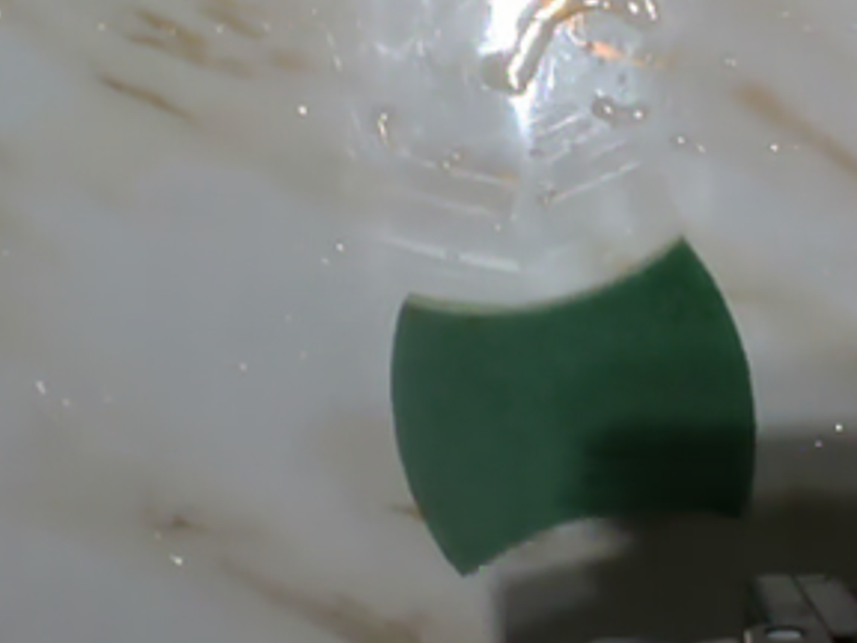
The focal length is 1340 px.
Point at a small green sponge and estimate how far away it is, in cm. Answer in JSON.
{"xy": [572, 406], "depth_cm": 39.9}
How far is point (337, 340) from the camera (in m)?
0.398
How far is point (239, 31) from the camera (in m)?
0.393
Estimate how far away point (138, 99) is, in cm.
39.3
